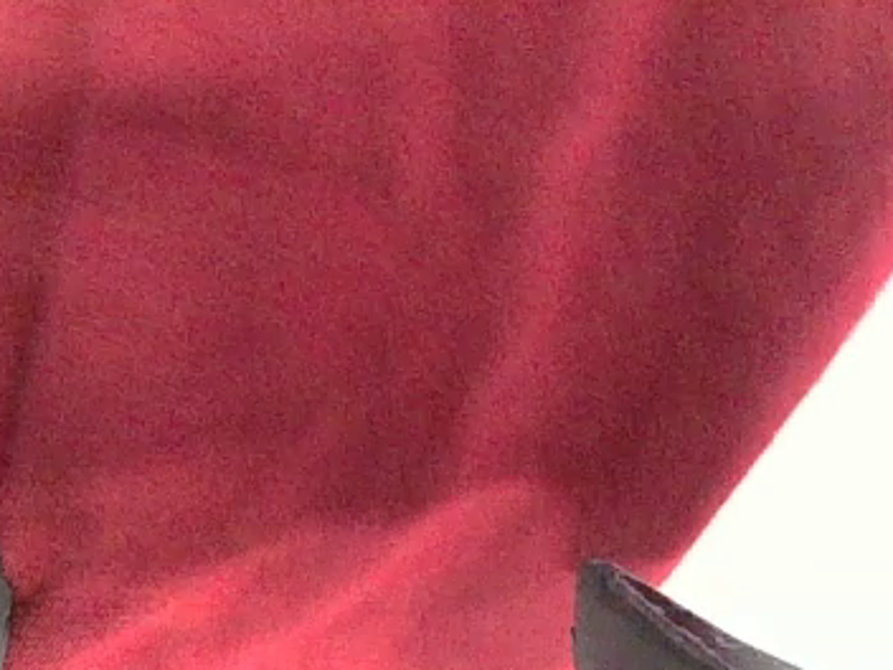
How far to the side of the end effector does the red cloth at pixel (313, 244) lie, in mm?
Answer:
Right by 4mm
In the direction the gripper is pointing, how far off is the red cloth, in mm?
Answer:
15mm
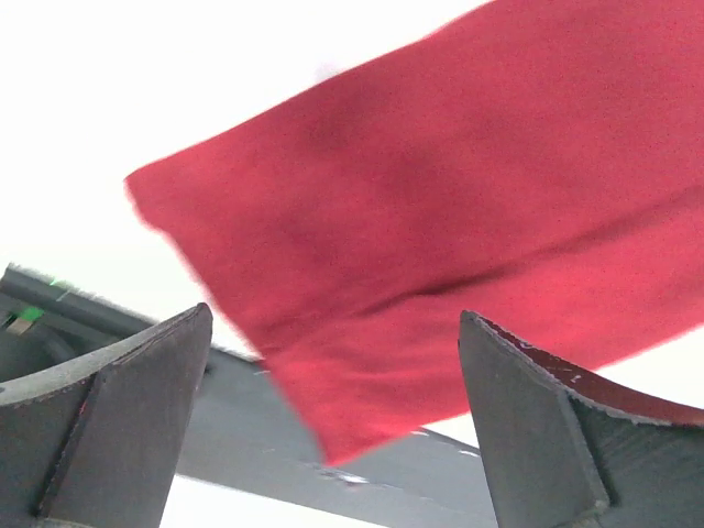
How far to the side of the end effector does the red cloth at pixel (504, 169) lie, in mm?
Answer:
Right by 78mm
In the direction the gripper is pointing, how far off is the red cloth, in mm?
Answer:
86mm
